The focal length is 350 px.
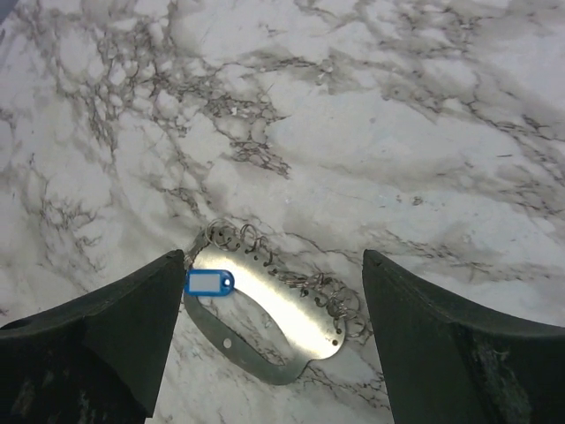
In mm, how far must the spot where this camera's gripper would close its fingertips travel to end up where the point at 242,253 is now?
144

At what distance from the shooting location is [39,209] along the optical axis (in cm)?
39.2

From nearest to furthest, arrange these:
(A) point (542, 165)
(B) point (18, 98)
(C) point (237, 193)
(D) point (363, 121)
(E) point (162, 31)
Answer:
(A) point (542, 165) → (D) point (363, 121) → (C) point (237, 193) → (E) point (162, 31) → (B) point (18, 98)

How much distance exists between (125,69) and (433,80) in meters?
0.331

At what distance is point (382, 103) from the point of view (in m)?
0.277

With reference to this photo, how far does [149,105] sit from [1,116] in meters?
0.257

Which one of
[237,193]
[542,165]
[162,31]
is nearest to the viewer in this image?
[542,165]

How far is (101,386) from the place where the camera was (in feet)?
0.268

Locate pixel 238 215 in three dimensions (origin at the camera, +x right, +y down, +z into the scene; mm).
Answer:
(-40, 1, 299)

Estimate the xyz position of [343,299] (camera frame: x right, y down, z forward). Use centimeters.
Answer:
(4.3, 6.2, 25.3)

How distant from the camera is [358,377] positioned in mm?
237

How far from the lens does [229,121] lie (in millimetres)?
326

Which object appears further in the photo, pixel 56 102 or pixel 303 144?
pixel 56 102

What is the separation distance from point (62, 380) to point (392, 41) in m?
0.312

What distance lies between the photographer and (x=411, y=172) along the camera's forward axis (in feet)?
0.842

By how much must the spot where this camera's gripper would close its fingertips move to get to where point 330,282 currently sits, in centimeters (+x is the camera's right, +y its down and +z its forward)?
(4.0, 3.1, 11.0)

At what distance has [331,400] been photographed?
24.0 centimetres

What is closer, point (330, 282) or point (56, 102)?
point (330, 282)

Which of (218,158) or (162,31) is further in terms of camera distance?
(162,31)

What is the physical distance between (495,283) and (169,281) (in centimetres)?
20.3

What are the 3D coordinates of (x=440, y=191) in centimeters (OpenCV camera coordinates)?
(11.1, -1.7, 24.7)

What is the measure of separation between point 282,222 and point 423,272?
11.3 centimetres

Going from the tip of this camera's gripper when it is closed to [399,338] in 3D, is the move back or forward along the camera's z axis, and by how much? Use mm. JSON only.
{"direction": "back", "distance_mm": 50}

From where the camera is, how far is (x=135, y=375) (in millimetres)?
100

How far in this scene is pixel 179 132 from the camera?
34.4 centimetres

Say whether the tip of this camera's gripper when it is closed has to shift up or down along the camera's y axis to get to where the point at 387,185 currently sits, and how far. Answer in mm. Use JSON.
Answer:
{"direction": "up", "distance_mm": 42}

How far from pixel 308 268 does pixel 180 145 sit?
0.179 metres
